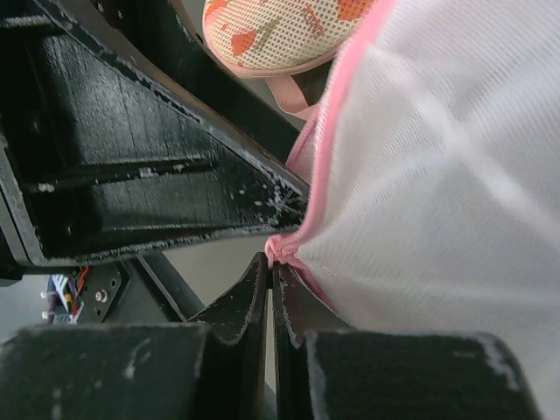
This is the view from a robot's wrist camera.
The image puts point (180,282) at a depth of 0.325 metres.
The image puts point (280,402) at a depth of 0.062 metres.
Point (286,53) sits 0.219 metres from the camera.
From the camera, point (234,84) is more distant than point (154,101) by 0.075 metres.
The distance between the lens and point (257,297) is 0.092 metres.
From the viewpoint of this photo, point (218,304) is 0.089 metres away.
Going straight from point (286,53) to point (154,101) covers 0.152 metres.
